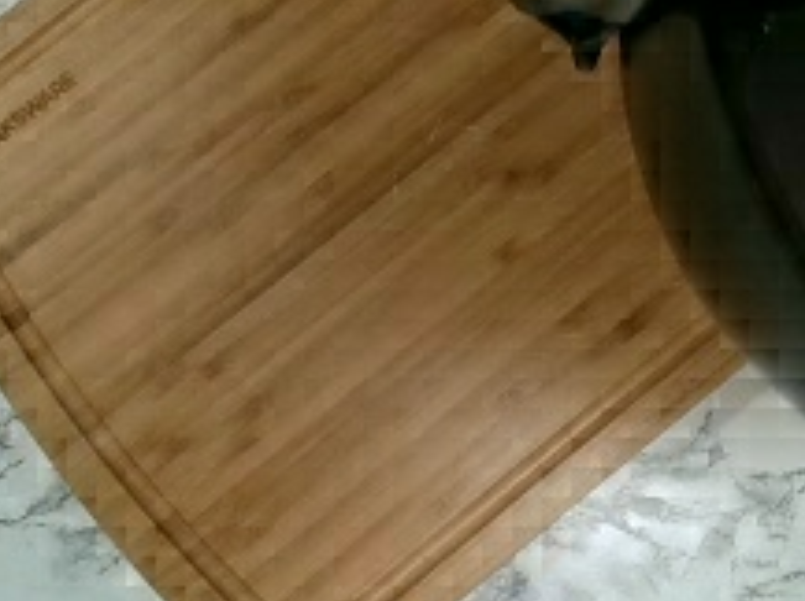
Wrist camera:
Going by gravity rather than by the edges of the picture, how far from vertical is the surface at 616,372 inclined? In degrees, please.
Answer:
86
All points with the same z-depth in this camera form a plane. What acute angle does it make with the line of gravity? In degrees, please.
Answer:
82
